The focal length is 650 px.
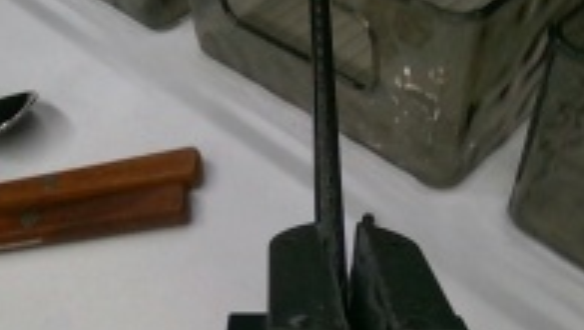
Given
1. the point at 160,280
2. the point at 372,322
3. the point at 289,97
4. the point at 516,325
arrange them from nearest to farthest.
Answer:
the point at 372,322, the point at 516,325, the point at 160,280, the point at 289,97

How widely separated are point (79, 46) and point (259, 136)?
12.4 cm

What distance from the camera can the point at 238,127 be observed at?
0.924 ft

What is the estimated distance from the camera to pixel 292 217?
245 mm

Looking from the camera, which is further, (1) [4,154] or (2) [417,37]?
(1) [4,154]

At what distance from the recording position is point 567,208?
20.5 centimetres

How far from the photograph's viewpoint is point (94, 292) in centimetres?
23.0

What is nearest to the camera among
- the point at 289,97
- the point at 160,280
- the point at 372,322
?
the point at 372,322

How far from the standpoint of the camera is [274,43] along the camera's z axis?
0.270 meters

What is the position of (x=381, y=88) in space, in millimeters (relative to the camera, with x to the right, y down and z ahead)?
(32, -26, 235)

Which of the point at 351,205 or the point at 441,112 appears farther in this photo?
the point at 351,205

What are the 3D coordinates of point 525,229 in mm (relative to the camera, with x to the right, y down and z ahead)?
(80, 23, 226)

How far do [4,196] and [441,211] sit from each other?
0.556 ft

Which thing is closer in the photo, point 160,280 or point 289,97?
point 160,280

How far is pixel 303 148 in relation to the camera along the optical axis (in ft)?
0.881

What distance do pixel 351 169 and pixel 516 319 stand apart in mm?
85

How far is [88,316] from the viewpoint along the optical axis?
0.224 m

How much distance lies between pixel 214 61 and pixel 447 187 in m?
0.132

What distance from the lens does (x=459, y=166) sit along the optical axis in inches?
9.42

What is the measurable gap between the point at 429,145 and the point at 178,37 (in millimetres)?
156

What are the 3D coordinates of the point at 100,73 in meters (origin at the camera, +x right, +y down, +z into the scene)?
(-0.094, -0.044, 0.321)

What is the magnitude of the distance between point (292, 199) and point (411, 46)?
74 mm

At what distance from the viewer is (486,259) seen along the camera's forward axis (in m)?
0.223
